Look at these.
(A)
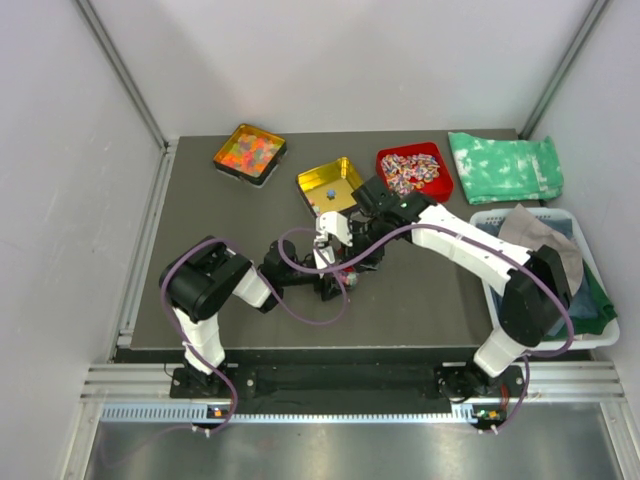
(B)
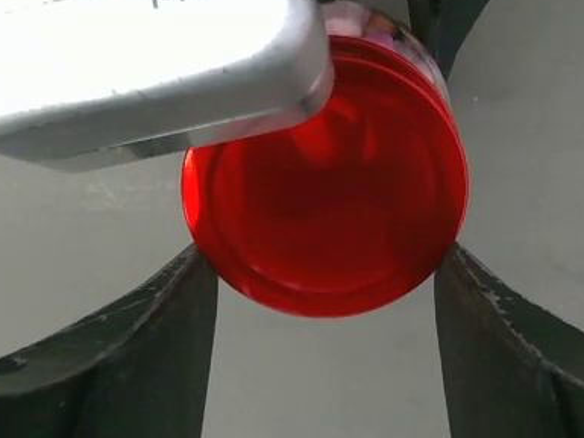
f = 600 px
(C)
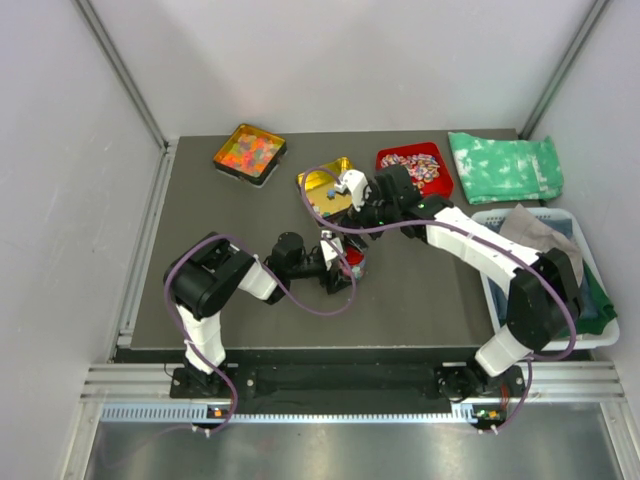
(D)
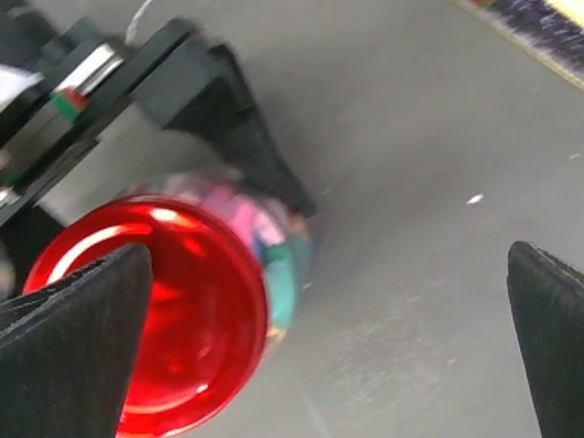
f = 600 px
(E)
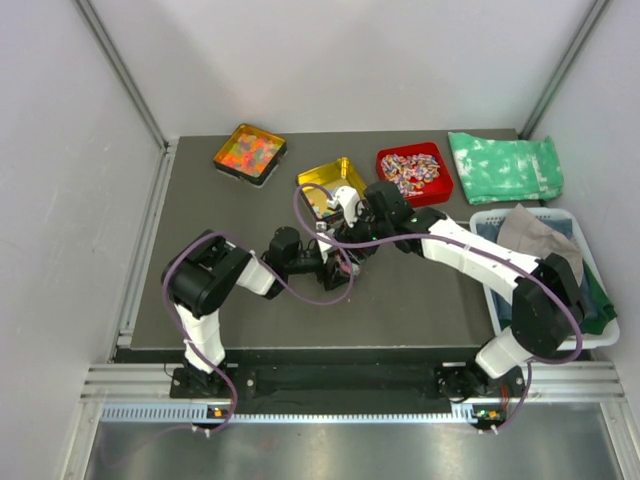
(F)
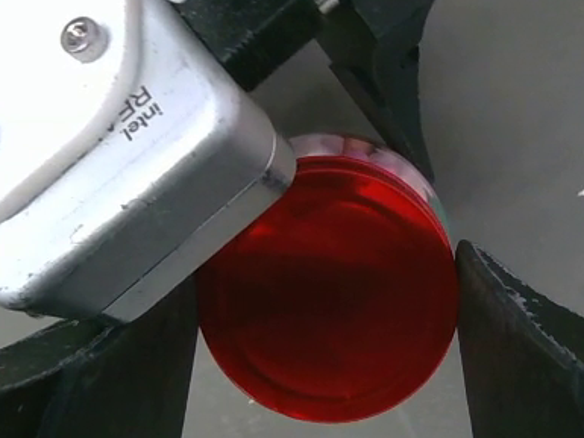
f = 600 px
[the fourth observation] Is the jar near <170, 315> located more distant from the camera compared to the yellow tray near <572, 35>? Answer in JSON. {"answer": false}
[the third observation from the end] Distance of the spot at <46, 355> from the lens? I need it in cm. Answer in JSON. {"answer_cm": 10.1}
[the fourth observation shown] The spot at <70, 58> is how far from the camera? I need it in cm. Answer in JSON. {"answer_cm": 15.0}
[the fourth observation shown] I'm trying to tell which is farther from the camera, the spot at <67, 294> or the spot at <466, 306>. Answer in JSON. {"answer": "spot at <466, 306>"}
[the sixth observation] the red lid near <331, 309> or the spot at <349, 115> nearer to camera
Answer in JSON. {"answer": "red lid near <331, 309>"}
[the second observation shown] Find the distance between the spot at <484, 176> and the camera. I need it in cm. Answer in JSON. {"answer_cm": 26.4}
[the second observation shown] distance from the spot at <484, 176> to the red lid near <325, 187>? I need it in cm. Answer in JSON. {"answer_cm": 15.6}
